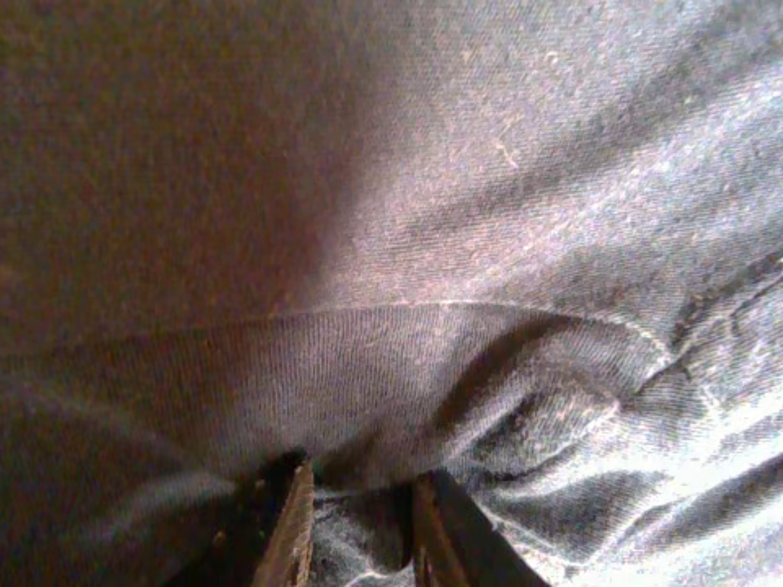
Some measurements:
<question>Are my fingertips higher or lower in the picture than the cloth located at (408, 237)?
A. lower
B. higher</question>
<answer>A</answer>
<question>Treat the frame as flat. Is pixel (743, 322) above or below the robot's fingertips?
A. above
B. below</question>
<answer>A</answer>
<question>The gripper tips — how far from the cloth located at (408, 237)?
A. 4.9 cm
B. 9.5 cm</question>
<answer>A</answer>
